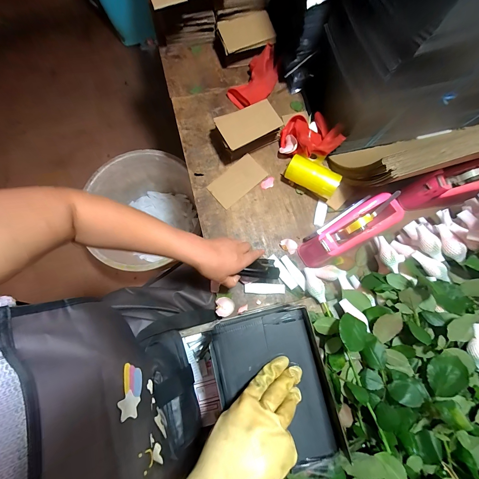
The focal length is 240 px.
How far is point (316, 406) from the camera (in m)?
0.340
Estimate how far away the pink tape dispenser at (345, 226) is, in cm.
50.5
